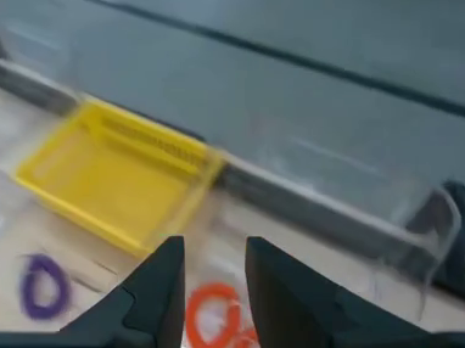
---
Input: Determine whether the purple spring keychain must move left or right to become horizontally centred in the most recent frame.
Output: Right
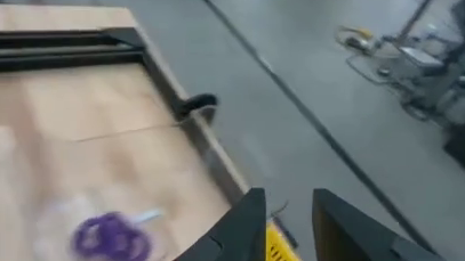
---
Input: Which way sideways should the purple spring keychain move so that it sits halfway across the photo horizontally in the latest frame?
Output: Right
